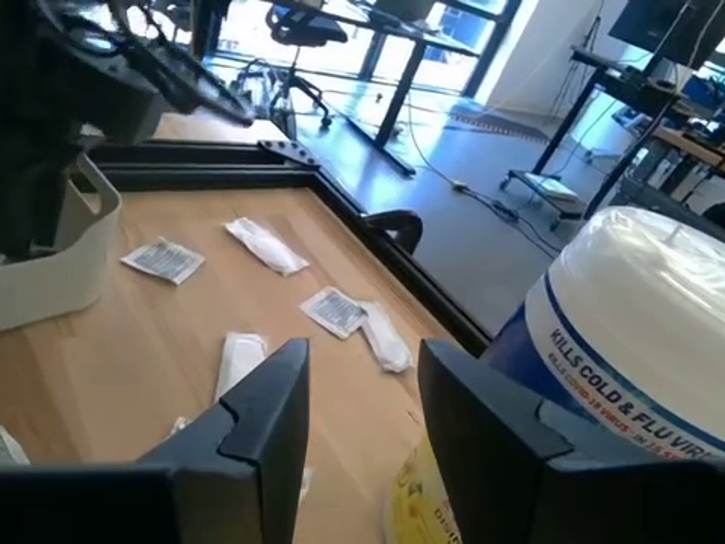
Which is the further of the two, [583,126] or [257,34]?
[583,126]

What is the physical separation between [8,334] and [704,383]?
35.5 centimetres

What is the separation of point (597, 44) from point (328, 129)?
2.74 m

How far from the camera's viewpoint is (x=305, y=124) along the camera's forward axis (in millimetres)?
3341

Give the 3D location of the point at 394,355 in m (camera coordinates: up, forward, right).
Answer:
(-0.070, 0.415, 0.026)

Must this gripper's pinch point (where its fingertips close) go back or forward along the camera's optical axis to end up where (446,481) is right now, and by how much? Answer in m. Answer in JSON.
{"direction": "back", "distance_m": 0.019}

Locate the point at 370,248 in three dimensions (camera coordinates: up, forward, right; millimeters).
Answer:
(26, 543, 8)

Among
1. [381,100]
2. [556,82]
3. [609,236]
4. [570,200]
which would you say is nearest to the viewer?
[609,236]

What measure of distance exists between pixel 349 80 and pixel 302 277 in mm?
3753

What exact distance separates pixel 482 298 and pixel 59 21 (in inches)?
89.52

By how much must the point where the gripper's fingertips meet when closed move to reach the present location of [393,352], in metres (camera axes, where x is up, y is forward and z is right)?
(-0.050, 0.308, 0.023)

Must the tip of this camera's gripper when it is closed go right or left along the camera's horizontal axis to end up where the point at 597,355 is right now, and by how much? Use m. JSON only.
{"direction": "right", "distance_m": 0.079}

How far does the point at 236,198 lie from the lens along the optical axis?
0.53 m

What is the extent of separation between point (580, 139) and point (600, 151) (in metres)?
0.18

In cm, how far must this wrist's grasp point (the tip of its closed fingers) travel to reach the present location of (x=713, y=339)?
11.6

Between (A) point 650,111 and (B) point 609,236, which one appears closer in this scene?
(B) point 609,236

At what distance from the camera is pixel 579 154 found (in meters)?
4.22

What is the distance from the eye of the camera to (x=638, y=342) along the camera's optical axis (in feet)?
0.55

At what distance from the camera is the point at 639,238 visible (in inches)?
7.40

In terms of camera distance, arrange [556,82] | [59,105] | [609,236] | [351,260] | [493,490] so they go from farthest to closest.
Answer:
1. [556,82]
2. [351,260]
3. [59,105]
4. [609,236]
5. [493,490]

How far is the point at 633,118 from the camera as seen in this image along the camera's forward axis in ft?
12.71

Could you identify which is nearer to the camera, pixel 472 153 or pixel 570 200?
pixel 570 200

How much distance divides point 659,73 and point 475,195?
4.341ft

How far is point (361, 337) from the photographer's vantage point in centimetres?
42.3

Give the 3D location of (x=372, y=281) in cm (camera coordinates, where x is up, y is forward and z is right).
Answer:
(-1.0, 49.7, 0.9)

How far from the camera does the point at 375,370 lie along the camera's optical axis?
39.8 cm

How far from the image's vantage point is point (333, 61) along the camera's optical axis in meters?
3.83
